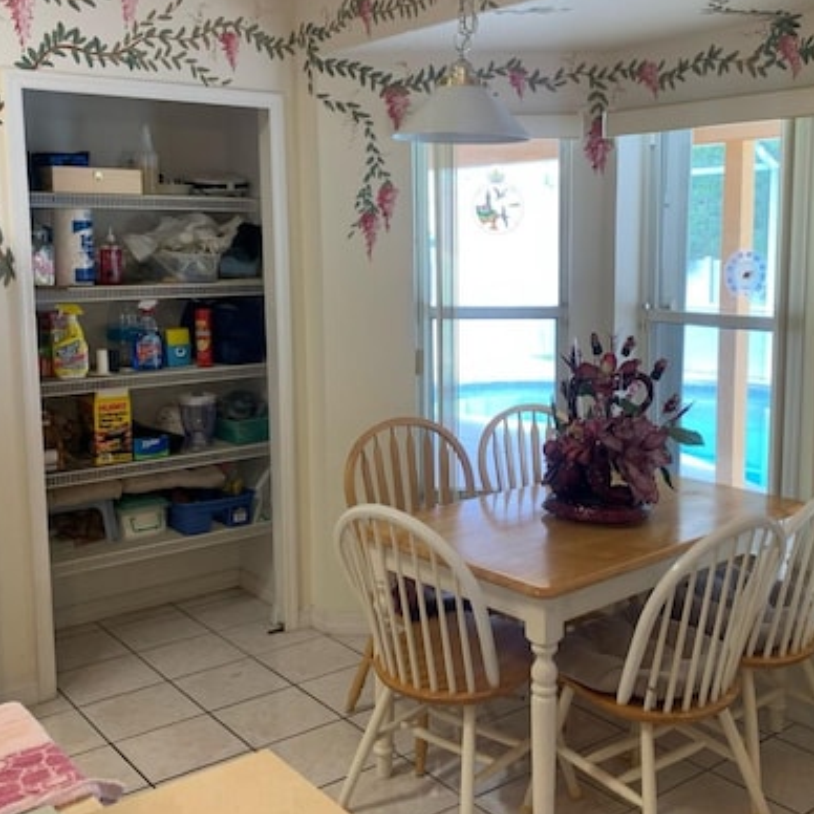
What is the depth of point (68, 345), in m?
3.463
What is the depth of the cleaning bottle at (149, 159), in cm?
372.3
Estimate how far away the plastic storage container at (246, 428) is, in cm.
397.5
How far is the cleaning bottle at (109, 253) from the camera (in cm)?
361.3
